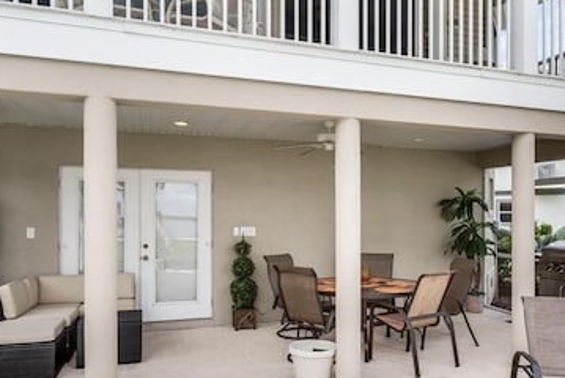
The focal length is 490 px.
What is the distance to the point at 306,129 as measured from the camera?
6.36m

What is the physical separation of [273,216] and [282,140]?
1.11m

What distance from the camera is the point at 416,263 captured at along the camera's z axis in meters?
7.86

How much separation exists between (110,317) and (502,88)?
400 cm

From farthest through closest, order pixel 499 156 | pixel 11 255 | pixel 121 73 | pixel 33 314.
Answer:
1. pixel 499 156
2. pixel 11 255
3. pixel 33 314
4. pixel 121 73

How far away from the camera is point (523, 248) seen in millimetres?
4781

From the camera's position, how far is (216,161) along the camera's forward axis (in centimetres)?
700

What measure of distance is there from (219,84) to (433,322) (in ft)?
10.5

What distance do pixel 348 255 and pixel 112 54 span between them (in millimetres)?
2415

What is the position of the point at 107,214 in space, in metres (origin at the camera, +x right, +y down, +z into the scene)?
(-1.25, 0.20, 3.67)

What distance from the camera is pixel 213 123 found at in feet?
19.6

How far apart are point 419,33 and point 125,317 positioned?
4.10 metres

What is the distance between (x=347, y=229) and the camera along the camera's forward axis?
4.21 metres

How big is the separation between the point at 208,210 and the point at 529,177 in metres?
4.16

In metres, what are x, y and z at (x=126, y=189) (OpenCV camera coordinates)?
(-2.02, 0.03, 6.68)

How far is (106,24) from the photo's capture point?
3.71 metres

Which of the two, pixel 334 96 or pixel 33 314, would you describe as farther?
pixel 33 314

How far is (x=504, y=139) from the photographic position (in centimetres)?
681

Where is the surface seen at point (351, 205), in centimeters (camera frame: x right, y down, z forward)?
(62, 15, 422)

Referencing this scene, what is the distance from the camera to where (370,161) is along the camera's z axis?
7.73 meters

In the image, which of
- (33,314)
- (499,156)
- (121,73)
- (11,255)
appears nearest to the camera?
(121,73)

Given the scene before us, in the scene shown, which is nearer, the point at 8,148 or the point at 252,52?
the point at 252,52

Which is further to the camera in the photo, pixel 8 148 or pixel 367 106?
pixel 8 148
